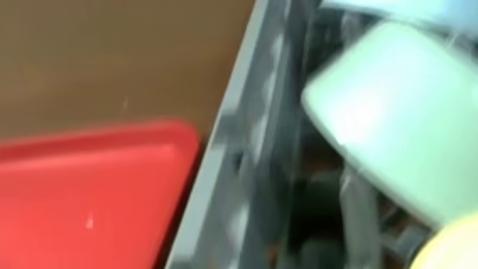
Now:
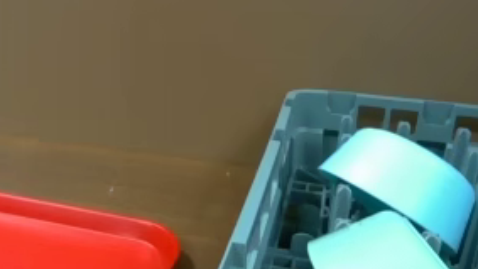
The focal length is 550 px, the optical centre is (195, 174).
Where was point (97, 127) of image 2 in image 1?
[98, 46]
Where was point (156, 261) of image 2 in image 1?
[180, 158]
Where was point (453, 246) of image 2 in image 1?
out of view
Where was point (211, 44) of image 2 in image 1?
out of view
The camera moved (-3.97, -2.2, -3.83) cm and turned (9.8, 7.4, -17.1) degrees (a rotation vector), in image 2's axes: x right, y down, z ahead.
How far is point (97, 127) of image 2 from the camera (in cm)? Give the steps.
Same point in image 1: (98, 46)
Lens distortion: small
With the camera's turn undone = (98, 46) rotated by (-9.8, -7.4, 17.1) degrees = (56, 106)
Shift in x = 56 − 97 = -41 px
Pixels from centre = 56 − 195 = -139 px
Depth = (focal length × move right − pixels from centre × move ahead) / shift = (550 × (-3.97) − (-139) × (-3.83)) / (-41) = (-2183.5 − 532.37) / (-41) = -2715.87 / (-41) = 66.2 cm
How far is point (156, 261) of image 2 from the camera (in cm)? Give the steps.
Same point in image 1: (180, 158)
Lens distortion: small
With the camera's turn undone = (180, 158) rotated by (-9.8, -7.4, 17.1) degrees = (100, 237)
Shift in x = 100 − 156 = -56 px
Pixels from centre = 100 − 195 = -95 px
Depth = (focal length × move right − pixels from centre × move ahead) / shift = (550 × (-3.97) − (-95) × (-3.83)) / (-56) = (-2183.5 − 363.85) / (-56) = -2547.35 / (-56) = 45.5 cm
